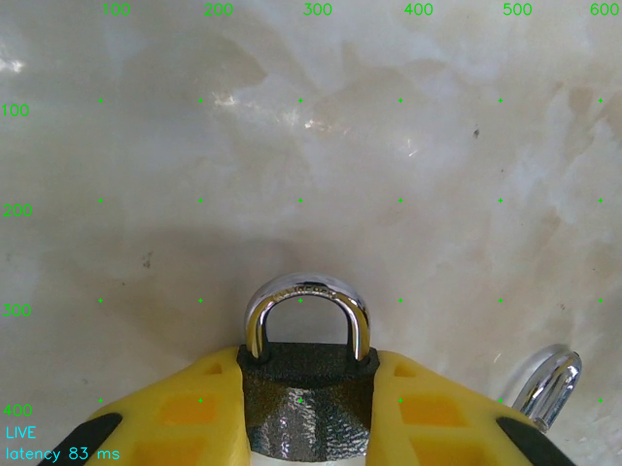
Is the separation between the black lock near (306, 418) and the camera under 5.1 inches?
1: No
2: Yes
2

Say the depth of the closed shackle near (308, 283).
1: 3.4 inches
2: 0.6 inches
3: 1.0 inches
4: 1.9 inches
1

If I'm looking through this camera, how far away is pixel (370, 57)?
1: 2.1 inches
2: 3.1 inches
2

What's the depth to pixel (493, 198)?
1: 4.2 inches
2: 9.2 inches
1

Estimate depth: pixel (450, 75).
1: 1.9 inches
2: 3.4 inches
2

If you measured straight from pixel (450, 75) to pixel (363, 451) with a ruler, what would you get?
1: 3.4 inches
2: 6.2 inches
1

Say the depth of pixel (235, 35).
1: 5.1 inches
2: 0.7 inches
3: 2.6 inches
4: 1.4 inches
3

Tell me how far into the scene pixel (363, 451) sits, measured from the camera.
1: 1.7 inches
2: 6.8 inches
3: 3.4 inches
3

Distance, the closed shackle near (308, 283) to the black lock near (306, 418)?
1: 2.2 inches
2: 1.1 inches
2

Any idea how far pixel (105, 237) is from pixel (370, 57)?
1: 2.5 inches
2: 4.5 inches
1

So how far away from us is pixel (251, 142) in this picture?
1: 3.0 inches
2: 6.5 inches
1

